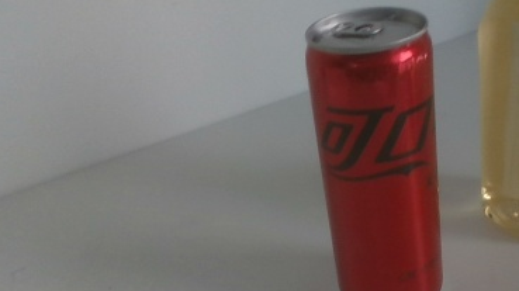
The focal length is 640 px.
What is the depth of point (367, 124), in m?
0.270
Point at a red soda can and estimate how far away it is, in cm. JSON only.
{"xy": [379, 163], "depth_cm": 28.2}
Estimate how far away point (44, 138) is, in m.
0.524
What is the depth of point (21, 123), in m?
0.510
